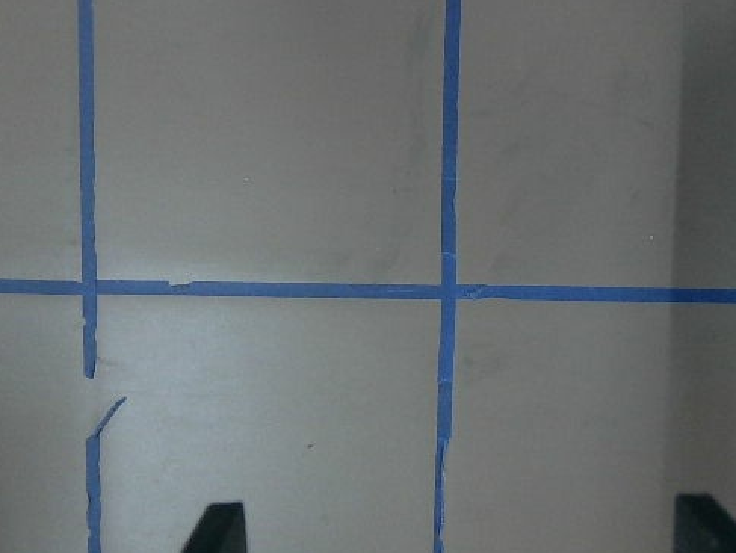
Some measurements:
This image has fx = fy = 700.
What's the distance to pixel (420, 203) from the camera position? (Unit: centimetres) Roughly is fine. 47 cm
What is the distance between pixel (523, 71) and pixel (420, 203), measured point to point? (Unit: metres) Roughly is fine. 0.11 m
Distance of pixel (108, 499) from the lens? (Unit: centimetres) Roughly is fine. 52 cm
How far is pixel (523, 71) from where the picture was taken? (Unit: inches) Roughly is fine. 18 in
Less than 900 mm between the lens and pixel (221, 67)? yep
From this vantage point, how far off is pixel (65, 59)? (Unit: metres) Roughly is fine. 0.48 m
